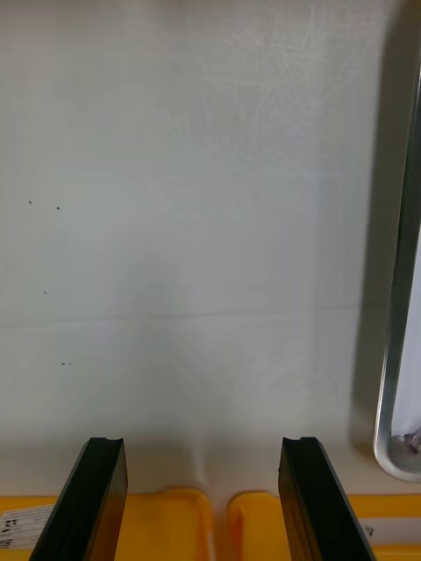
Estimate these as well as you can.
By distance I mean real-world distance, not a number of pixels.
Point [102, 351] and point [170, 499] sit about 6.1 inches from each other.
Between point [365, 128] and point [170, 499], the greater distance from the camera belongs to point [170, 499].
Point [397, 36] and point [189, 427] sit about 11.9 inches from each other.
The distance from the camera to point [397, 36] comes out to 7.6 inches.
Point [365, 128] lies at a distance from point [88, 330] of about 9.2 inches.
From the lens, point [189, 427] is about 11.3 inches away.
